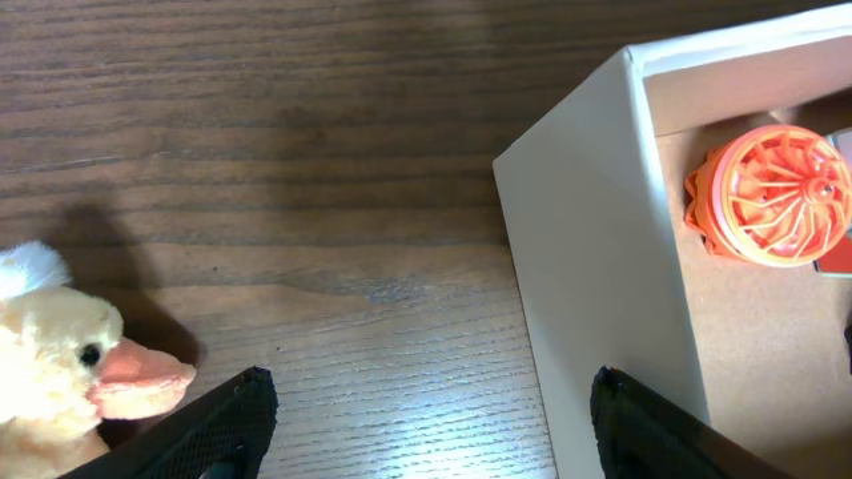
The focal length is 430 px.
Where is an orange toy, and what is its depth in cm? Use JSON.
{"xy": [770, 192], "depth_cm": 15.5}
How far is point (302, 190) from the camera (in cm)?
16.6
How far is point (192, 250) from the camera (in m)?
0.162
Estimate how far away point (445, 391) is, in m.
0.170
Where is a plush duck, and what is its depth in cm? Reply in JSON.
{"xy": [84, 378], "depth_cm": 12.4}
